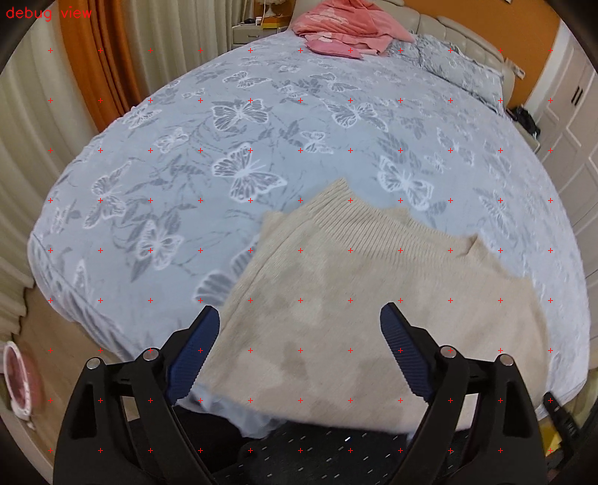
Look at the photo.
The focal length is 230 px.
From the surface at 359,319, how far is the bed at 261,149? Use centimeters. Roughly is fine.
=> 29 centimetres
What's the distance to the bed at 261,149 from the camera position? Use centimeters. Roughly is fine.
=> 35 centimetres
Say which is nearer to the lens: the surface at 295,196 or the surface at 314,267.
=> the surface at 314,267
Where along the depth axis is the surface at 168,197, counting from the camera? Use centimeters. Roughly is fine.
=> 29 centimetres
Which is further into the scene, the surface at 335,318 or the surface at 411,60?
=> the surface at 411,60
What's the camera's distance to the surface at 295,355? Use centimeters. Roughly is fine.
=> 19 centimetres
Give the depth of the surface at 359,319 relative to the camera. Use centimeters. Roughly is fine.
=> 21 centimetres
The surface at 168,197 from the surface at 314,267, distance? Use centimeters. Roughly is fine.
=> 23 centimetres
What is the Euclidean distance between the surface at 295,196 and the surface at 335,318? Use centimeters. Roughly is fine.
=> 17 centimetres
